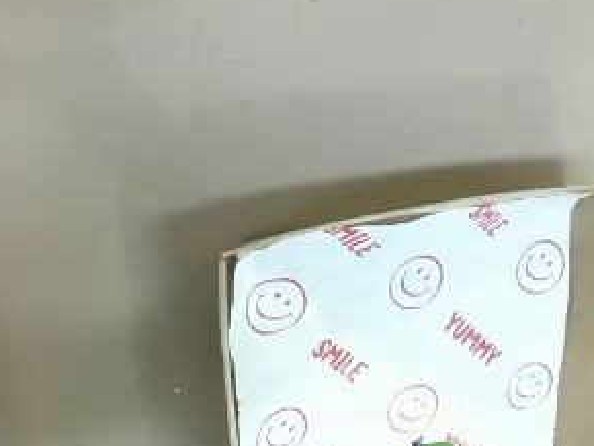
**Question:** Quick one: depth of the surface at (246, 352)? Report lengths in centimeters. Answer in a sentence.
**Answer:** In camera coordinates, the surface at (246, 352) has a depth of 21 cm.

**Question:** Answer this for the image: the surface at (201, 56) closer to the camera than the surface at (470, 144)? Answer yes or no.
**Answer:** yes

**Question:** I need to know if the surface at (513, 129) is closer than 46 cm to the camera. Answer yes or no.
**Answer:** yes

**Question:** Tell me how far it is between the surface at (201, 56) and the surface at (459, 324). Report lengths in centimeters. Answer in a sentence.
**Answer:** The Euclidean distance from the surface at (201, 56) to the surface at (459, 324) measures 12 cm.

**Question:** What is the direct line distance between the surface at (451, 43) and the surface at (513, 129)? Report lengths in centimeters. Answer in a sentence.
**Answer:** Measured in 3D, the distance from the surface at (451, 43) to the surface at (513, 129) is 3 cm.

